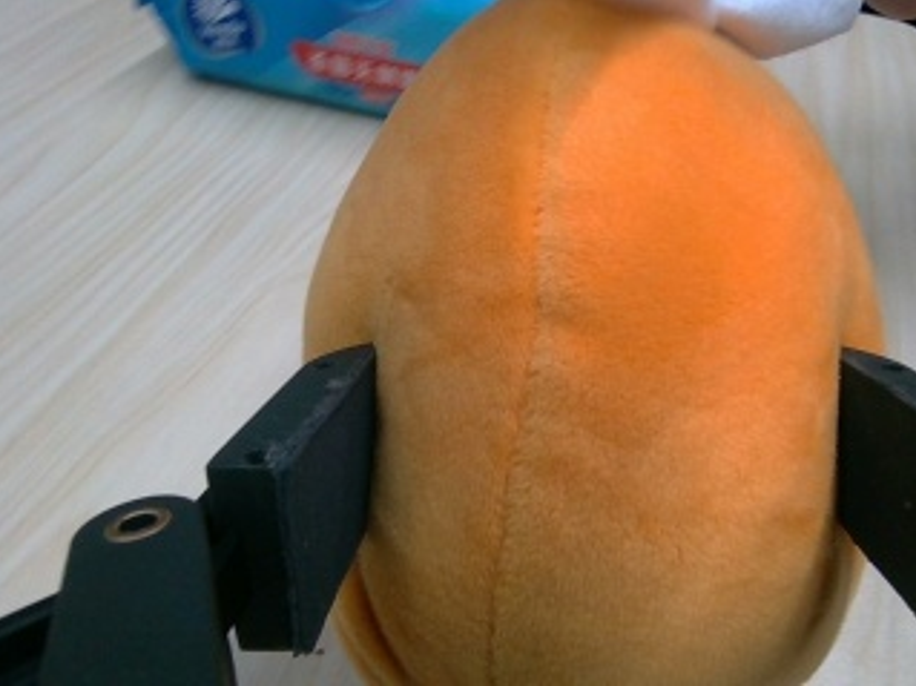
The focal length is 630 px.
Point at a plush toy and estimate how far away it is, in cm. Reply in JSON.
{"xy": [595, 276], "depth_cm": 7.2}
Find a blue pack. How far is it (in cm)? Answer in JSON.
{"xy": [334, 50], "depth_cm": 24.7}
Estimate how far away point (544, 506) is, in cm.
7.0
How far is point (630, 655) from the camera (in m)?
0.069
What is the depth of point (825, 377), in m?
0.082
